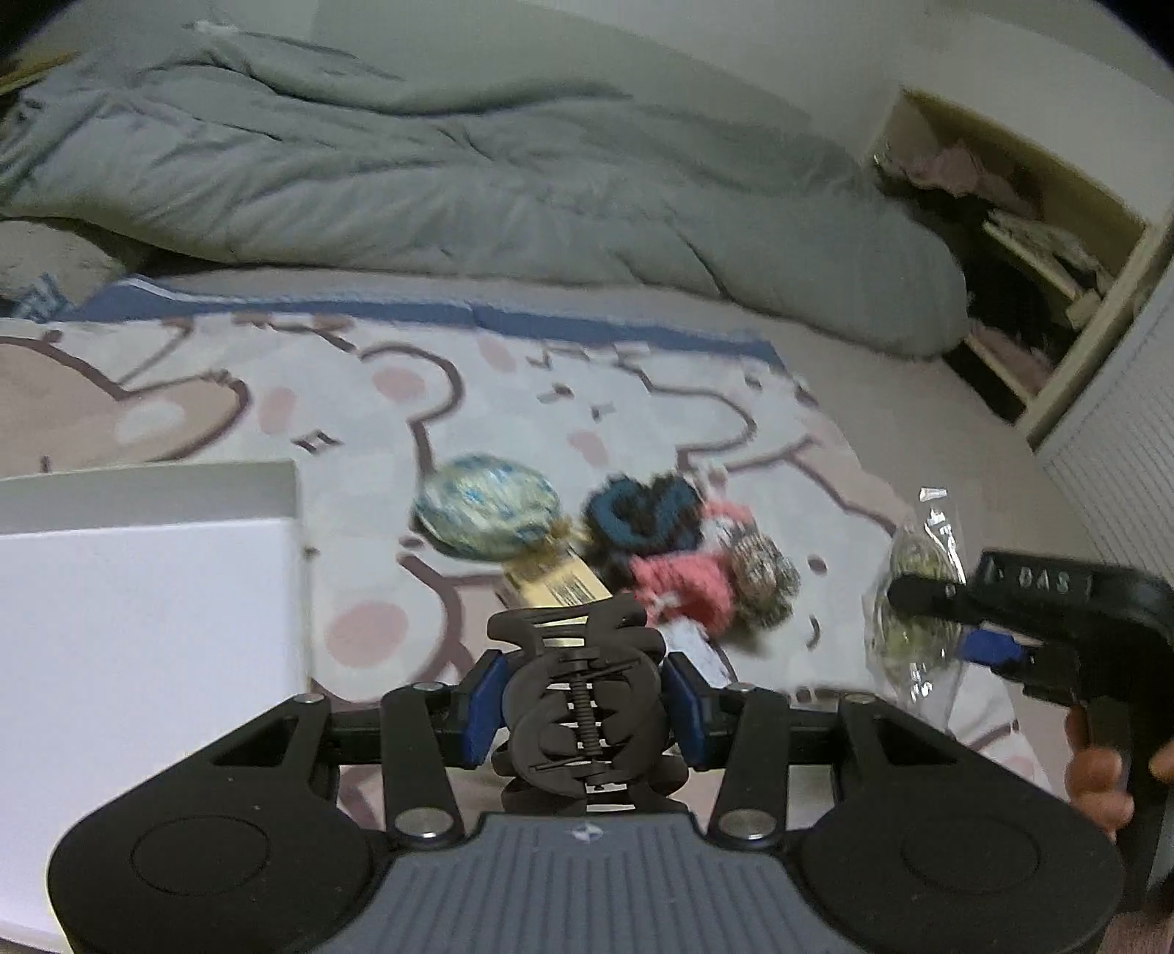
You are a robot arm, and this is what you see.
Query: If each half of the frame held a separate inventory, which half's inventory, right or left, would contain the white box near x=147, y=624?
Result: left
Query: If the pink scrunchie near x=683, y=580 should be pushed toward the blue-white scrunchie near x=485, y=514, do the fingers go on its right or left side in the camera image?
Result: right
Query: Setting something down next to the blue-white scrunchie near x=485, y=514 but not between the pink scrunchie near x=683, y=580 and the blue-white scrunchie near x=485, y=514, which side of the blue-white scrunchie near x=485, y=514 should it go, right or left?
Result: left
Query: To stack the checked scrunchie near x=760, y=569 on top of the yellow card near x=551, y=584, which way across the picture must the checked scrunchie near x=760, y=569 be moved, right or left?
Result: left
Query: If this photo were mirrored by mistake, on which side of the checked scrunchie near x=760, y=569 would the yellow card near x=551, y=584 appear, left or right?
Result: right
